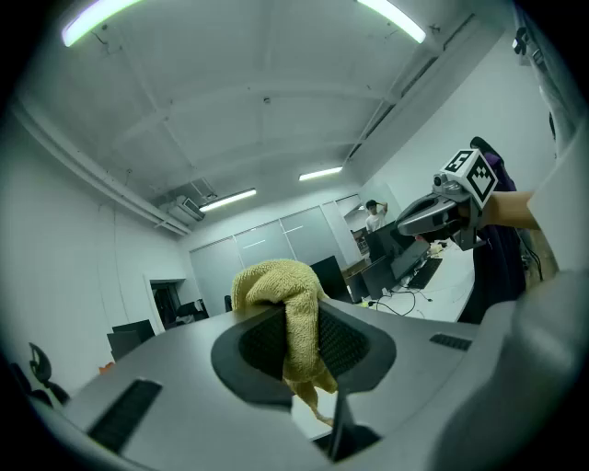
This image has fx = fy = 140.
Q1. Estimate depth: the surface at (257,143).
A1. 2.46 m

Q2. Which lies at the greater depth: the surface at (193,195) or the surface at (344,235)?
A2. the surface at (344,235)

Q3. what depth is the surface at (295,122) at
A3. 2.29 m

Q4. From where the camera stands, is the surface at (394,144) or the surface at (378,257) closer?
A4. the surface at (378,257)

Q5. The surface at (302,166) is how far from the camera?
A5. 3.79 m

